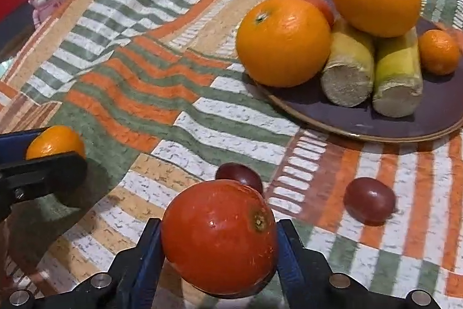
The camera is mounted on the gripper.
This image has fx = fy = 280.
With the tomato @ column 219, row 238 as the reference, is the plate @ column 451, row 102 down or up on screen?
[a] down
[b] up
Answer: [b]
As the image shows it, is the tomato @ column 219, row 238 left or right of the plate @ column 451, row 102?
[a] left
[b] right
Answer: [a]
Look at the tomato @ column 219, row 238. Is the plate @ column 451, row 102 farther from the camera than that, or closer?
[a] farther
[b] closer
Answer: [a]
Is the tomato @ column 219, row 238 narrow enough for a parallel gripper with a 2 centimetres stroke?
[a] No
[b] Yes
Answer: [a]
